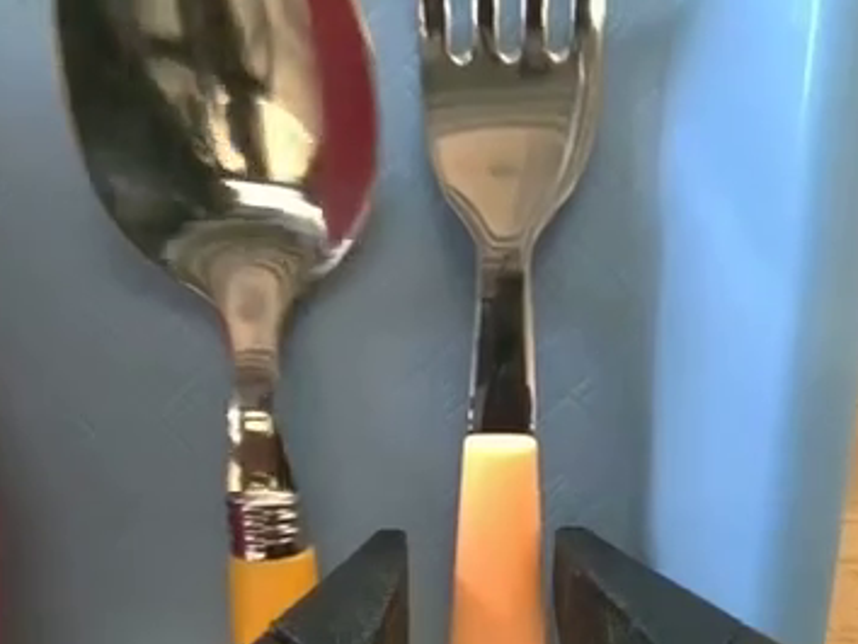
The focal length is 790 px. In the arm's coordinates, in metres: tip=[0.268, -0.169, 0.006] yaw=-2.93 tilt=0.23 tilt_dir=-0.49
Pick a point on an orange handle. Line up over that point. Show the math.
Orange handle: at (490, 570)
Spot straight below the gripper: (487, 559)
Offset right in the picture ≈ 0.001 m
Offset up in the picture ≈ -0.001 m
Picture right, in the arm's axes = (cos(yaw), sin(yaw)) = (cos(-2.93), sin(-2.93)) = (-0.978, -0.210)
Picture up, in the arm's axes = (-sin(yaw), cos(yaw)) = (0.210, -0.978)
Move = offset right · picture right + offset up · picture up = 0.001 · (-0.978, -0.210) + (-0.001) · (0.210, -0.978) = (-0.001, 0.001) m
Goal = tip + move = (0.268, -0.169) + (-0.001, 0.001) = (0.267, -0.168) m
Distance to move = √((-0.001)² + 0.001²) = 0.001 m
Lined up to begin with (within 0.02 m)? 0.001 < 0.02, so yes
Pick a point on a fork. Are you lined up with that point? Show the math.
Fork: at (490, 207)
Spot straight below the gripper: (487, 559)
Offset right in the picture ≈ -0.001 m
Offset up in the picture ≈ 0.047 m
Picture right, in the arm's axes = (cos(yaw), sin(yaw)) = (cos(-2.93), sin(-2.93)) = (-0.978, -0.210)
Picture up, in the arm's axes = (-sin(yaw), cos(yaw)) = (0.210, -0.978)
Move = offset right · picture right + offset up · picture up = -0.001 · (-0.978, -0.210) + 0.047 · (0.210, -0.978) = (0.011, -0.046) m
Goal = tip + move = (0.268, -0.169) + (0.011, -0.046) = (0.279, -0.215) m
Distance to move = √(0.011² + (-0.046)²) = 0.047 m
Lined up (within 0.02 m)? 0.047 ≥ 0.02, so no
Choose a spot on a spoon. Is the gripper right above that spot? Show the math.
Spoon: at (219, 134)
Spot straight below the gripper: (487, 559)
Offset right in the picture ≈ -0.035 m
Offset up in the picture ≈ 0.057 m
Picture right, in the arm's axes = (cos(yaw), sin(yaw)) = (cos(-2.93), sin(-2.93)) = (-0.978, -0.210)
Picture up, in the arm's axes = (-sin(yaw), cos(yaw)) = (0.210, -0.978)
Move = offset right · picture right + offset up · picture up = -0.035 · (-0.978, -0.210) + 0.057 · (0.210, -0.978) = (0.046, -0.048) m
Goal = tip + move = (0.268, -0.169) + (0.046, -0.048) = (0.314, -0.217) m
Distance to move = √(0.046² + (-0.048)²) = 0.066 m
Lined up (within 0.02 m)? 0.066 ≥ 0.02, so no
